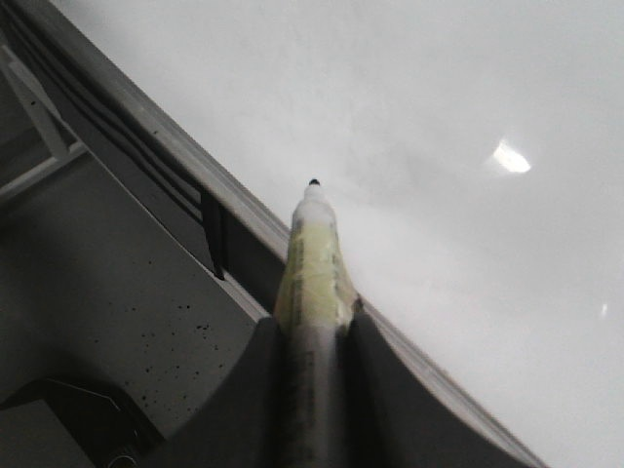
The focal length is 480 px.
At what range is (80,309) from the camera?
3.523 feet

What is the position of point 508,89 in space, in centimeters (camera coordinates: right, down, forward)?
(9.3, -6.5, 23.2)

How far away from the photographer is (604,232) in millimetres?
224

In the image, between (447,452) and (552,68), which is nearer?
(447,452)

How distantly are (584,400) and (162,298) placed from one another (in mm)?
991

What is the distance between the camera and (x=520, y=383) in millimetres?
254

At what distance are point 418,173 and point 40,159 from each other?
1193mm

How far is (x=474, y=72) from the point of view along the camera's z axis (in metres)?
0.238

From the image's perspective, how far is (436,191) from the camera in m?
0.257

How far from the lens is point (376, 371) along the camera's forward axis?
86mm

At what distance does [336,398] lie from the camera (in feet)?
0.311

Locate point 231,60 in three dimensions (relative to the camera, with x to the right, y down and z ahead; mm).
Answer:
(-53, -102, 300)

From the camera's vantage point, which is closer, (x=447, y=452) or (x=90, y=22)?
(x=447, y=452)

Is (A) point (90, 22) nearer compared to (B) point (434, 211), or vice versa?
(B) point (434, 211)

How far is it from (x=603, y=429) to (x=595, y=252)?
9.0 centimetres

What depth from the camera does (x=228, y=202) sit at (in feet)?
1.039

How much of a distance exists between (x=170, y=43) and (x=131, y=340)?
0.880 metres

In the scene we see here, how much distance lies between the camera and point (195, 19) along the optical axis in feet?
1.006

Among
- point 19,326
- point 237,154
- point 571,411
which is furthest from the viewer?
point 19,326

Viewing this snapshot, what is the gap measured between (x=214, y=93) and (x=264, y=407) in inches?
10.51

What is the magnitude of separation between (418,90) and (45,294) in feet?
3.566

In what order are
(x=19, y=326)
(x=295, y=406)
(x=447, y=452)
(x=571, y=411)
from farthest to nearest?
(x=19, y=326) → (x=571, y=411) → (x=295, y=406) → (x=447, y=452)

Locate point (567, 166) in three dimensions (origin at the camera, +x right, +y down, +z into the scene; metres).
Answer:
(0.118, -0.027, 0.226)
